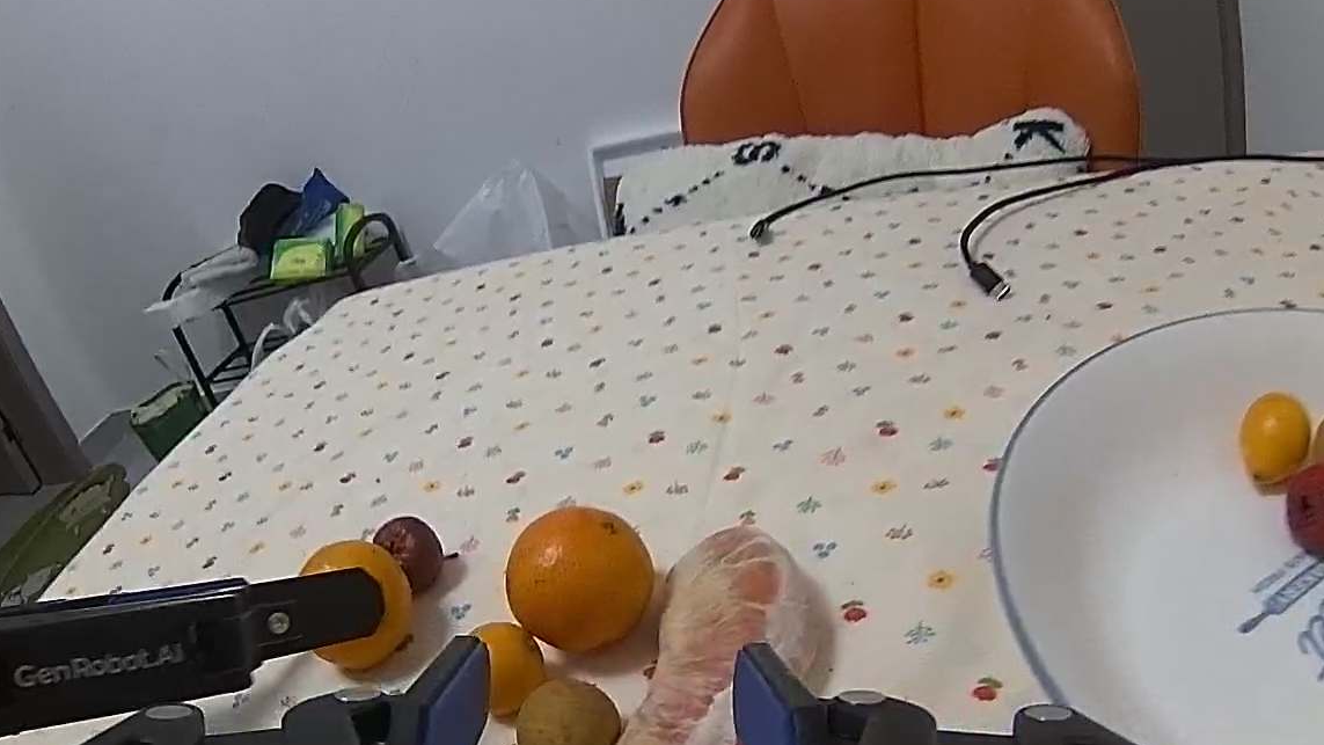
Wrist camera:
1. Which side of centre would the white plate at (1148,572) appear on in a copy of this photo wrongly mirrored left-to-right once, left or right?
Left.
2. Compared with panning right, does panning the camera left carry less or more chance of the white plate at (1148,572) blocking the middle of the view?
Less.
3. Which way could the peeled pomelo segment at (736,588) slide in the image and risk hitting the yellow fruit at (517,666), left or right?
Left.
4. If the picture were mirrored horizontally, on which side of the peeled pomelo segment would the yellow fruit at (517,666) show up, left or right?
Right.
